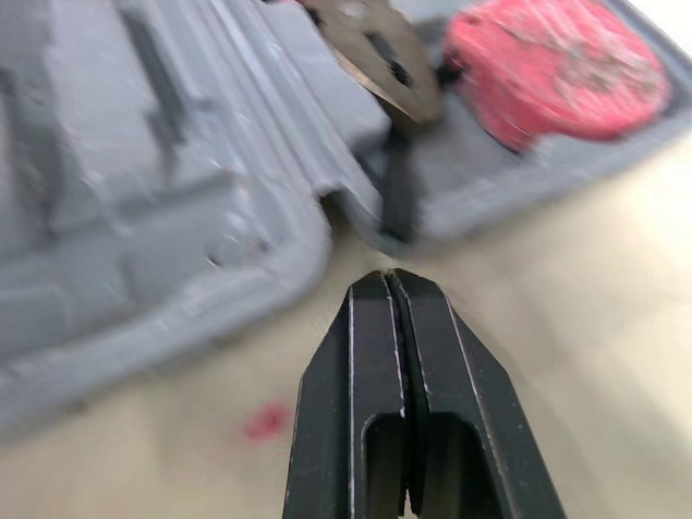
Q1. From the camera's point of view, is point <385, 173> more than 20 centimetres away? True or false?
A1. false

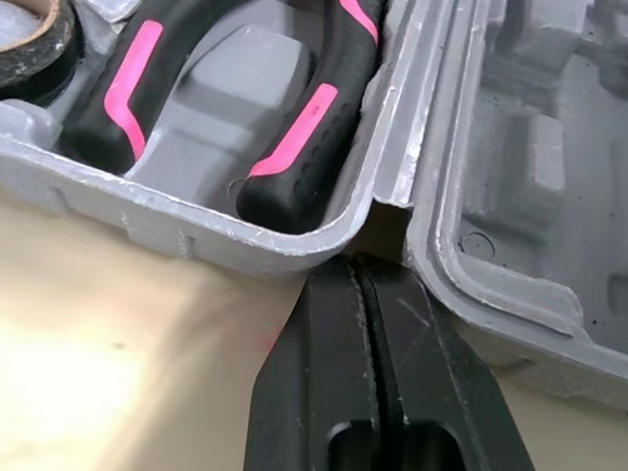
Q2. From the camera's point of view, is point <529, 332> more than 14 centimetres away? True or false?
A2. false

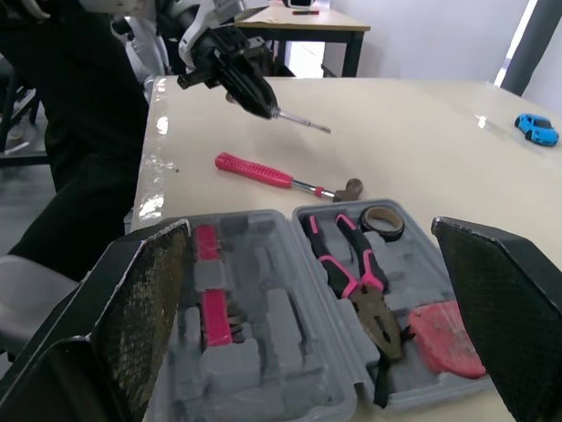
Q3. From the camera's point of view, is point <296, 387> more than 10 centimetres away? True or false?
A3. true

